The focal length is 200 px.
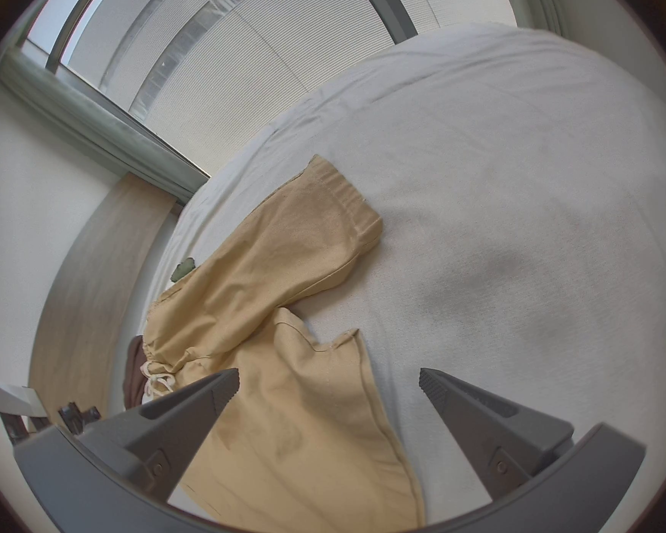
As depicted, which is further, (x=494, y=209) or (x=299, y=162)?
(x=299, y=162)

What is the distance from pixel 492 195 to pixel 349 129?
262mm

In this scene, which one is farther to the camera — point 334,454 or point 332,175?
point 332,175

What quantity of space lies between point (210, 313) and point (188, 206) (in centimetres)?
109.6

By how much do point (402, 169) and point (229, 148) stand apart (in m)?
1.22

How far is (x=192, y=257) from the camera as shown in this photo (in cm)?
43.1

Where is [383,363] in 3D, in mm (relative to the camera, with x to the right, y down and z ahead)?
(33, 63, 118)

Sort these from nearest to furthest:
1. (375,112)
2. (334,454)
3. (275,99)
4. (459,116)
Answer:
(334,454), (459,116), (375,112), (275,99)

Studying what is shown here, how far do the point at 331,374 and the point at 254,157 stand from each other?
0.64 meters

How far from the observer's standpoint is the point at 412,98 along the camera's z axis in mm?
243

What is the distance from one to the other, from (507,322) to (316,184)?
0.22 metres

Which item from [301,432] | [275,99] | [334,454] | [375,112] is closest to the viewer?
[334,454]

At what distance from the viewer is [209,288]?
0.853 feet

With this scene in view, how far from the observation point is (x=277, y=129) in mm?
572

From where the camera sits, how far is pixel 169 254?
2.455 ft

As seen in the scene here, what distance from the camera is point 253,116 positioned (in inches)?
34.59

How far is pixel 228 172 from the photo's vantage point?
2.423 feet

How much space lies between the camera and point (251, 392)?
0.15 metres

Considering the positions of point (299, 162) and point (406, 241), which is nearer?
point (406, 241)

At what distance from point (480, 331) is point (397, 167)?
17.1cm

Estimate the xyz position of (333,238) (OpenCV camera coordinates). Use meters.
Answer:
(0.000, -0.027, 0.188)

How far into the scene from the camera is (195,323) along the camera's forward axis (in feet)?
0.84

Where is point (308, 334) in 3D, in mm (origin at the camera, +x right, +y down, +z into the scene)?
(-20, 55, 153)
